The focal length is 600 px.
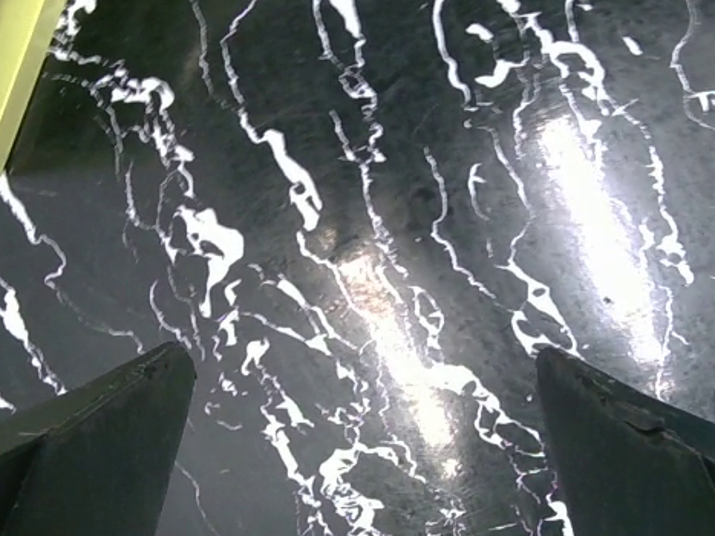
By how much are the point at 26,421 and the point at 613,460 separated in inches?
3.81

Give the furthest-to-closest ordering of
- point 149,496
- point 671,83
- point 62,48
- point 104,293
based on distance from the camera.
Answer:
point 104,293 → point 62,48 → point 671,83 → point 149,496

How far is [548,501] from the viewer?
0.320 metres

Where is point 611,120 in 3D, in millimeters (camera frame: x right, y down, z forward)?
(119, -69, 276)

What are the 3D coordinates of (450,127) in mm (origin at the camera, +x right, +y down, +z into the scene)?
(45, -67, 285)

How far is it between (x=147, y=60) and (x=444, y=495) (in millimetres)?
275

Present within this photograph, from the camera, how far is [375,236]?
30.0 cm

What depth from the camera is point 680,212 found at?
0.281m

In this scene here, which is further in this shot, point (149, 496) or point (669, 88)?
point (669, 88)

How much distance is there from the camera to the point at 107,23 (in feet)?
0.962

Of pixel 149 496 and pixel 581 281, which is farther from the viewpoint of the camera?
pixel 581 281

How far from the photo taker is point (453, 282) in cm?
30.1

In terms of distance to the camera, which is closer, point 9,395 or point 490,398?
point 490,398

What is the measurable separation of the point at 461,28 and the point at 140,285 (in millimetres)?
208

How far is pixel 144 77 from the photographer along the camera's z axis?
29.7 cm

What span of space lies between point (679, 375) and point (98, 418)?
0.289m

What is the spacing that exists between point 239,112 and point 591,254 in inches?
7.34

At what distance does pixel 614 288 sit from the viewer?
29.3 centimetres

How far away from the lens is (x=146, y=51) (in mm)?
294

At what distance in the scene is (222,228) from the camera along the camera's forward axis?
0.308 meters

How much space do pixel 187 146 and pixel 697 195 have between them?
249 mm

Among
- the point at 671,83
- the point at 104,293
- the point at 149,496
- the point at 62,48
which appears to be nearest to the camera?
the point at 149,496

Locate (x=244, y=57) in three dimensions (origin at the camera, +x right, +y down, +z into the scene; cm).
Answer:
(-5.4, -10.1, 28.9)
